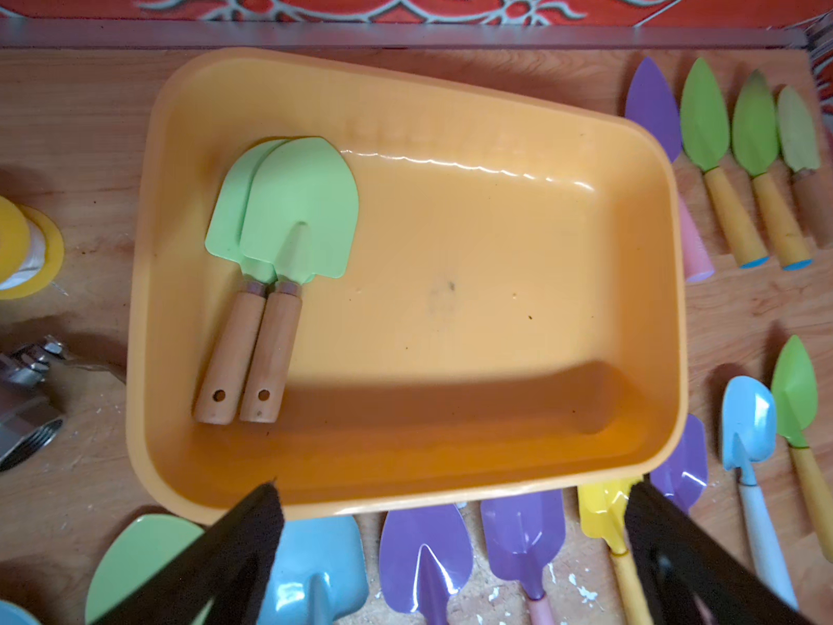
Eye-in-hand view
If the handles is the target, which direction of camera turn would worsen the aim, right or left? right
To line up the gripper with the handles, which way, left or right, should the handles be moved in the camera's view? right
